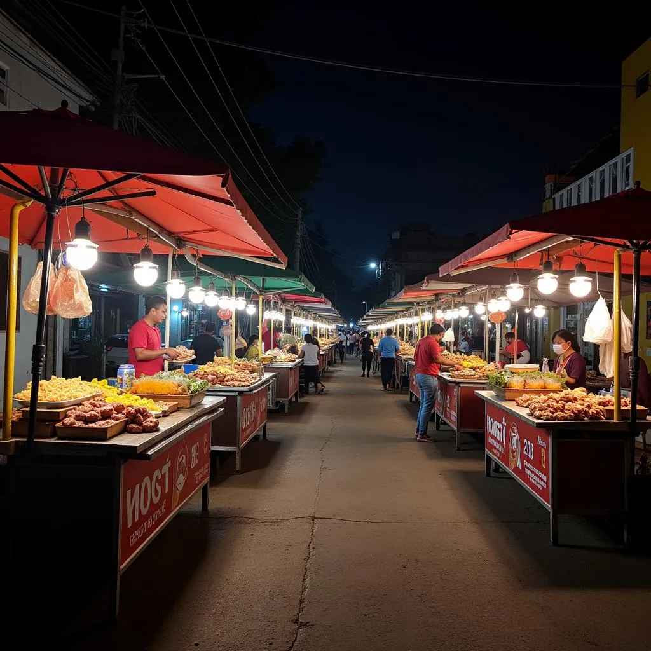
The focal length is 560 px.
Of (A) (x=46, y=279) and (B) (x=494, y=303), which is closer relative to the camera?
(A) (x=46, y=279)

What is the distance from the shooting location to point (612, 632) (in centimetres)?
388

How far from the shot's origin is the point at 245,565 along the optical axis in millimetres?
4902

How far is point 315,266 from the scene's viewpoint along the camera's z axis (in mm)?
67188

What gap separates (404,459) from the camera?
9336mm

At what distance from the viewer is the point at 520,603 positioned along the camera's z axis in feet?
14.1

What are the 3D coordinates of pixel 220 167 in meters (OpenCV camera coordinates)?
(-0.75, -1.13, 4.03)

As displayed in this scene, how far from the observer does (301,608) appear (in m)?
4.14

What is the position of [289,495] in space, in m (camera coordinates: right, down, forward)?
(-0.45, 2.14, 7.07)

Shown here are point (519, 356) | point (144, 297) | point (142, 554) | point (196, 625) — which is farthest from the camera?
point (144, 297)

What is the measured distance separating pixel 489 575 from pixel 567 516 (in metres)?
2.13

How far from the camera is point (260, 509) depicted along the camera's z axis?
650 cm

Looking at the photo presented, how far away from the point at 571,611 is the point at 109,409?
3.83 m

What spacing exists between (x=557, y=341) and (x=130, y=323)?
90.4 feet

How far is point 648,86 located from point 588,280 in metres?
15.0

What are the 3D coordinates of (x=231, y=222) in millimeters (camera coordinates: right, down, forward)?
(-1002, -1104, 6004)

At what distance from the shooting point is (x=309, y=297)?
2114 centimetres

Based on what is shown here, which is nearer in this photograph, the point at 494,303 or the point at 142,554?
the point at 142,554

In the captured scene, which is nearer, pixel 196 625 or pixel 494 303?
pixel 196 625

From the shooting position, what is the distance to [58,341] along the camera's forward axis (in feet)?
51.3

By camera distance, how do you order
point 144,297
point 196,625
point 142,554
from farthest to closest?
point 144,297 → point 142,554 → point 196,625

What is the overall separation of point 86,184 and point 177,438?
104 inches

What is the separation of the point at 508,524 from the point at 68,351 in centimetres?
1937
